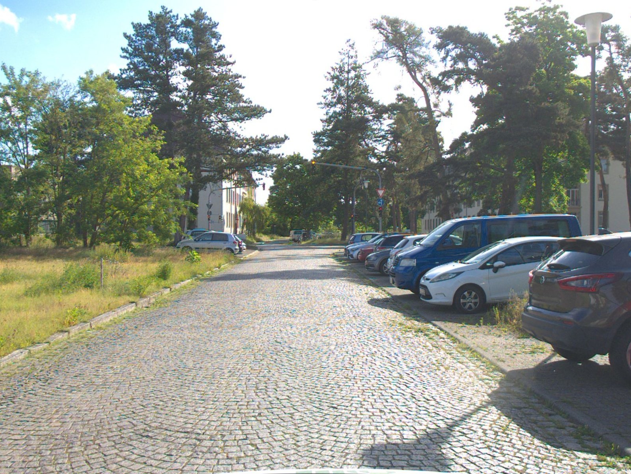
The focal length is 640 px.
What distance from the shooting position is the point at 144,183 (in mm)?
36459

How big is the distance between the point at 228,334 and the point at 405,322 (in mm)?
3526

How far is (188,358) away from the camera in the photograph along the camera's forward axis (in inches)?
311

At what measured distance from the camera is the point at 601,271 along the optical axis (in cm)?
671

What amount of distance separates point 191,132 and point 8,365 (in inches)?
2087

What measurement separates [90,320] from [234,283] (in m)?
8.71

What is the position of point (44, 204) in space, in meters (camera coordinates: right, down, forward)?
(-14.43, -1.65, 33.82)

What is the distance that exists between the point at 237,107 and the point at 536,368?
5388cm

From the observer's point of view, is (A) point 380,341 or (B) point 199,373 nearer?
(B) point 199,373

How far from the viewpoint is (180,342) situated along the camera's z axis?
899 cm

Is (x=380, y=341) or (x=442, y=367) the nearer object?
(x=442, y=367)

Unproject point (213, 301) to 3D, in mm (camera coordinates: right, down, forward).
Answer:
(-2350, 1432, 14734)

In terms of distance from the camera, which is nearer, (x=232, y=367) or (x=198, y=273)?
(x=232, y=367)

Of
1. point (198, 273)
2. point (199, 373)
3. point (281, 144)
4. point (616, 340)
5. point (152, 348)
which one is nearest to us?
point (616, 340)

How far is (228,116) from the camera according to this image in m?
60.3

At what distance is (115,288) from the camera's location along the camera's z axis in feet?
49.9

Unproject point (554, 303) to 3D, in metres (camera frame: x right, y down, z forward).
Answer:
(2.74, 0.73, 7.31)

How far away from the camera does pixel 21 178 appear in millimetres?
33537

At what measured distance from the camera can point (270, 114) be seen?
6040 cm

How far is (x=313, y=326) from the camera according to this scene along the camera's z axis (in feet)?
35.1

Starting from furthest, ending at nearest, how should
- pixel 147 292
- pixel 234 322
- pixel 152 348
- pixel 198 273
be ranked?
pixel 198 273, pixel 147 292, pixel 234 322, pixel 152 348

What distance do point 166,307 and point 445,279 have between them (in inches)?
239

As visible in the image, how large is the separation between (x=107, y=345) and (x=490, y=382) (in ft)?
17.3
